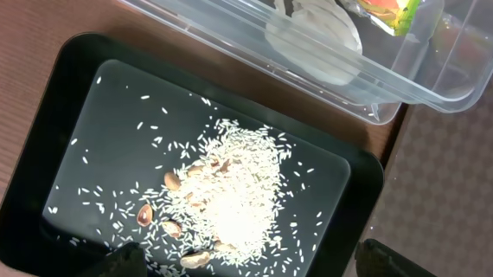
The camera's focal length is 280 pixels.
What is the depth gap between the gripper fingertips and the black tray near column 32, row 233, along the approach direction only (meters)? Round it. Close to 0.11m.
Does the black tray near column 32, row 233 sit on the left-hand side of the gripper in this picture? Yes
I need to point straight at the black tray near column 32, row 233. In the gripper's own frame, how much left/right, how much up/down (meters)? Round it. It's 0.19m to the left and 0.09m down.
